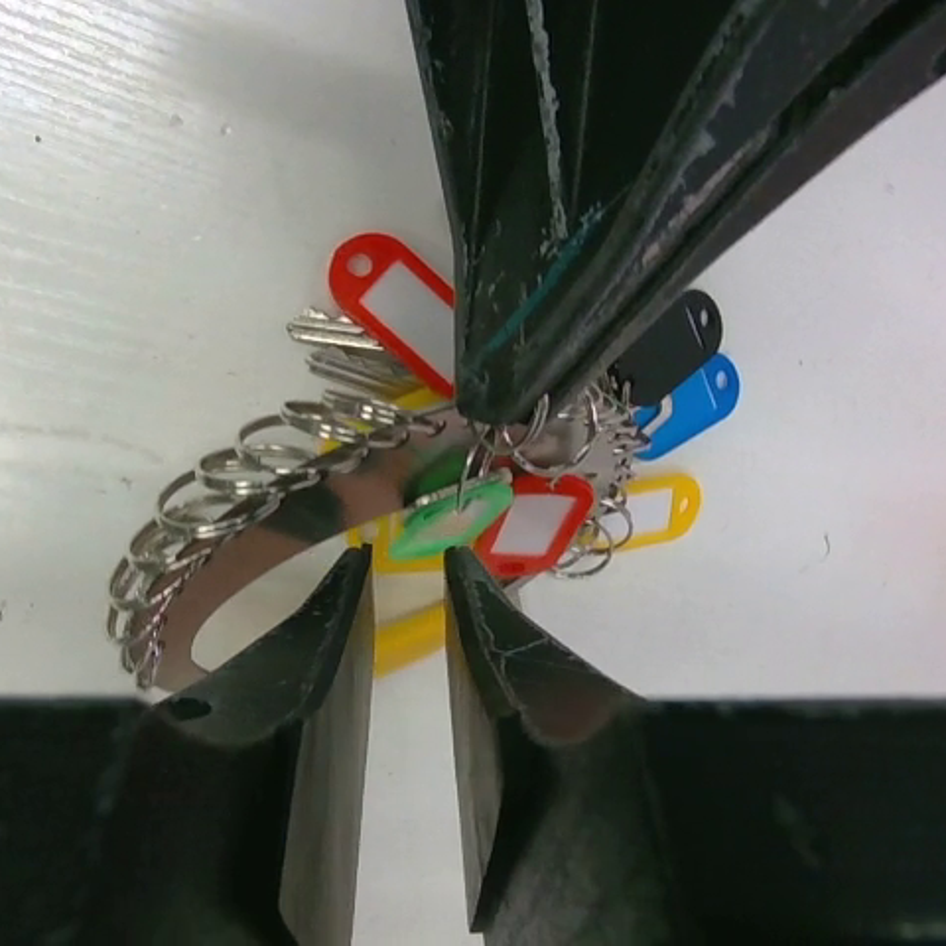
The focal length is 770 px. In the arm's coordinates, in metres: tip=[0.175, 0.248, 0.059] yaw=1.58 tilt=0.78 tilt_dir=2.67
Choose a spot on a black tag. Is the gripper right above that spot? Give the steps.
Black tag: at (684, 336)
Going straight down, the gripper lands at: (393, 550)
Error right in the image ≈ 0.107 m
Error up in the image ≈ 0.041 m
Image right, in the arm's axes = (cos(yaw), sin(yaw)) = (cos(1.58), sin(1.58)) = (-0.009, 1.000)
Image up, in the arm's axes = (-sin(yaw), cos(yaw)) = (-1.000, -0.009)
Move = error right · image right + error up · image up = 0.107 · (-0.009, 1.000) + 0.041 · (-1.000, -0.009) = (-0.042, 0.107) m
Goal = tip + move = (0.175, 0.248) + (-0.042, 0.107) = (0.133, 0.355) m
Length of the move = √((-0.042)² + 0.107²) = 0.115 m
Lined up (within 0.02 m)? 0.115 ≥ 0.02, so no
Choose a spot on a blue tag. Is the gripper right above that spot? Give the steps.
Blue tag: at (706, 399)
Going straight down, the gripper lands at: (393, 550)
Error right in the image ≈ 0.120 m
Error up in the image ≈ 0.022 m
Image right, in the arm's axes = (cos(yaw), sin(yaw)) = (cos(1.58), sin(1.58)) = (-0.009, 1.000)
Image up, in the arm's axes = (-sin(yaw), cos(yaw)) = (-1.000, -0.009)
Move = error right · image right + error up · image up = 0.120 · (-0.009, 1.000) + 0.022 · (-1.000, -0.009) = (-0.023, 0.120) m
Goal = tip + move = (0.175, 0.248) + (-0.023, 0.120) = (0.152, 0.368) m
Length of the move = √((-0.023)² + 0.120²) = 0.122 m
Lined up (within 0.02 m)? 0.122 ≥ 0.02, so no
